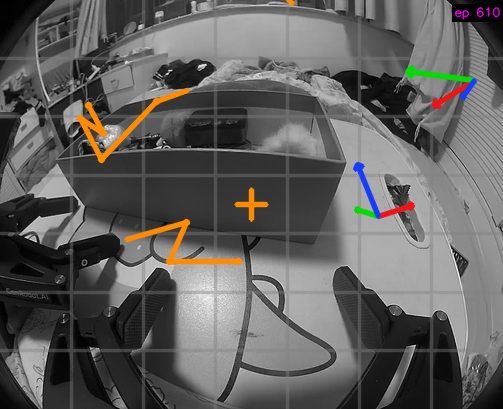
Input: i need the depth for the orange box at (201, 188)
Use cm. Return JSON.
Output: {"answer_cm": 10.9}
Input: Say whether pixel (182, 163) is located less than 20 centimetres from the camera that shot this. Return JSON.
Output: {"answer": true}
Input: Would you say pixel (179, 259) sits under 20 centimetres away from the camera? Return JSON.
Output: {"answer": true}
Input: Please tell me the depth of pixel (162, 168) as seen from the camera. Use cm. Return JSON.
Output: {"answer_cm": 10.1}
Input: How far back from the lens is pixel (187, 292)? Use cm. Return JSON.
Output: {"answer_cm": 10.8}
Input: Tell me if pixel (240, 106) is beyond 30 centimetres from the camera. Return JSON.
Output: {"answer": false}
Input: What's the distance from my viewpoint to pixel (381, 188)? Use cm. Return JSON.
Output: {"answer_cm": 16.8}
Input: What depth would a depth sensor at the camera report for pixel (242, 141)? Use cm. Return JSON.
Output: {"answer_cm": 17.8}
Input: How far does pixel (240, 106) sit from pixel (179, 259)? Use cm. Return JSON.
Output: {"answer_cm": 16.4}
